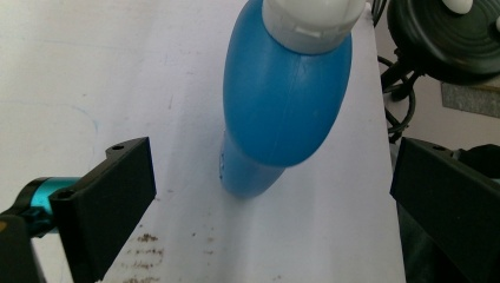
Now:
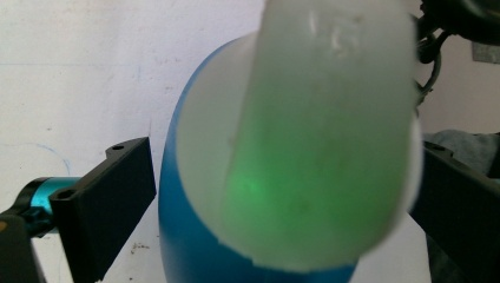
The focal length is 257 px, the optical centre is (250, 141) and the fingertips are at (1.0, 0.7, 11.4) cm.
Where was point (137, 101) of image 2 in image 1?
[162, 81]
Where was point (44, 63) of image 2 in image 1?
[87, 44]
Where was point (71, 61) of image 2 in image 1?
[110, 45]
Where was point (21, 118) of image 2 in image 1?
[62, 84]
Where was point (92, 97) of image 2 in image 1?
[125, 73]
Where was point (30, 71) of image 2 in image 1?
[74, 49]
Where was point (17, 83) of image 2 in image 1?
[62, 57]
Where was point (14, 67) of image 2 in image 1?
[62, 45]
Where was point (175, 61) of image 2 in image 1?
[196, 54]
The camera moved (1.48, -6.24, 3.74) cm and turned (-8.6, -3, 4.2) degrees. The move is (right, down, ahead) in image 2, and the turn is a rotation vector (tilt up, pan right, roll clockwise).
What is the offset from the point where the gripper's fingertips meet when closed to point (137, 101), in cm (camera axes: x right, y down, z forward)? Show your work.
Same point in image 1: (162, 81)
Lens distortion: small
Corrected for the turn = (162, 81) rotated by (8.6, 3, -4.2) degrees = (167, 46)
Shift in y = 46 − 101 = -55 px
Pixels from centre = 46 − 141 = -95 px
Depth = (focal length × move down − pixels from centre × move ahead) ÷ shift = (257 × (-6.24) − (-95) × 3.74) ÷ (-55) = (-1603.68 − (-355.3)) ÷ (-55) = -1248.38 ÷ (-55) = 22.7 cm
Right of the camera = (x − centre x) × depth ÷ focal length = (137 − 250) × 22.7 ÷ 257 = -10.0 cm
Down from the camera = (y − centre y) × depth ÷ focal length = (101 − 141) × 22.7 ÷ 257 = -3.5 cm
Offset = (right, down, depth) − fingertips = (-10.0, -3.5, 22.7) − (1.0, 0.7, 11.4) = (-11.0, -4.2, 11.3) cm
Between the fingers? no
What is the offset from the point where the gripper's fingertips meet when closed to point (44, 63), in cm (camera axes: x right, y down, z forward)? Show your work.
Same point in image 1: (87, 44)
Lens distortion: small
Corrected for the turn = (87, 44) rotated by (8.6, 3, -4.2) degrees = (87, 14)
Shift in y = 14 − 63 = -49 px
Pixels from centre = 14 − 141 = -127 px
Depth = (focal length × move down − pixels from centre × move ahead) ÷ shift = (257 × (-6.24) − (-127) × 3.74) ÷ (-49) = (-1603.68 − (-474.98)) ÷ (-49) = -1128.7 ÷ (-49) = 23.0 cm
Right of the camera ≈ -18.7 cm
Down from the camera ≈ -7.1 cm
Offset = (right, down, depth) − fingertips = (-18.7, -7.1, 23.0) − (1.0, 0.7, 11.4) = (-19.7, -7.8, 11.6) cm
Between the fingers? no
